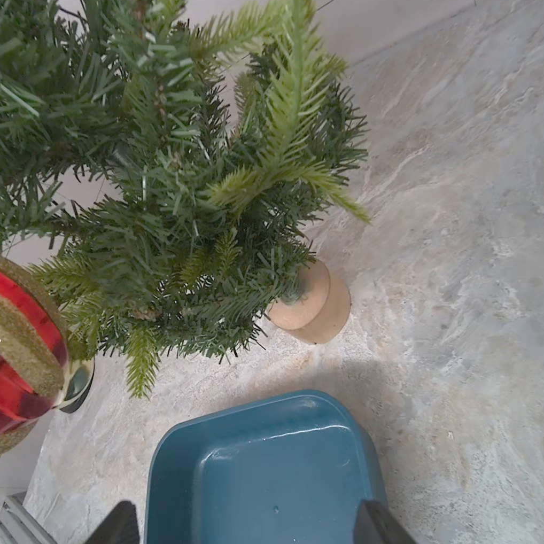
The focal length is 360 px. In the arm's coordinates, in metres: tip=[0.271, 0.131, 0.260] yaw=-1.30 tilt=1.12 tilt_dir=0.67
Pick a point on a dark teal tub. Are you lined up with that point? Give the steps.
Dark teal tub: pixel (266, 471)
Going straight down, the gripper lands at: (458, 526)
Error right in the image ≈ -0.171 m
Error up in the image ≈ 0.047 m
Image right, in the arm's axes = (cos(yaw), sin(yaw)) = (cos(-1.30), sin(-1.30)) = (0.267, -0.964)
Image up, in the arm's axes = (-sin(yaw), cos(yaw)) = (0.964, 0.267)
Move = error right · image right + error up · image up = -0.171 · (0.267, -0.964) + 0.047 · (0.964, 0.267) = (0.000, 0.177) m
Goal = tip + move = (0.271, 0.131) + (0.000, 0.177) = (0.271, 0.308) m
Length of the move = √(0.000² + 0.177²) = 0.177 m
Lined up (within 0.02 m)? 0.177 ≥ 0.02, so no
